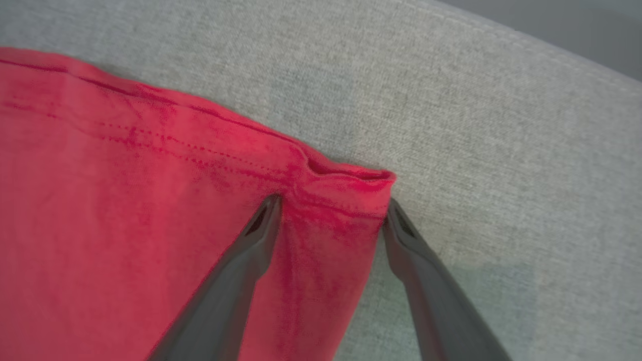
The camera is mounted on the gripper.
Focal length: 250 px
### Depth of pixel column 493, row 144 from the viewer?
11.0 centimetres

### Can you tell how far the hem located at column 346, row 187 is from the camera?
10.2 centimetres

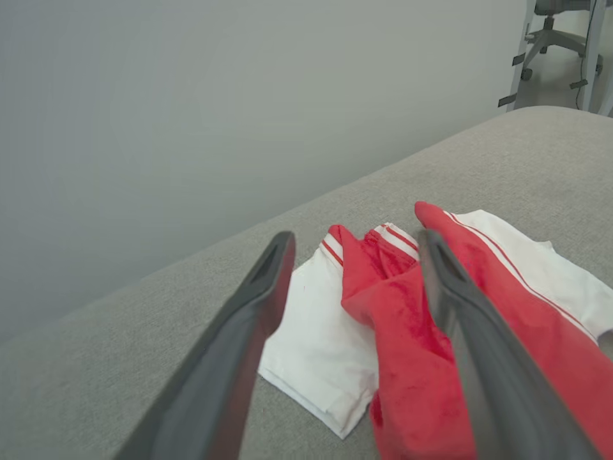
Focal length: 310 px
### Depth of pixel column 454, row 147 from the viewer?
40.9 centimetres

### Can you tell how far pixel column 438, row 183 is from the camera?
34.4 centimetres

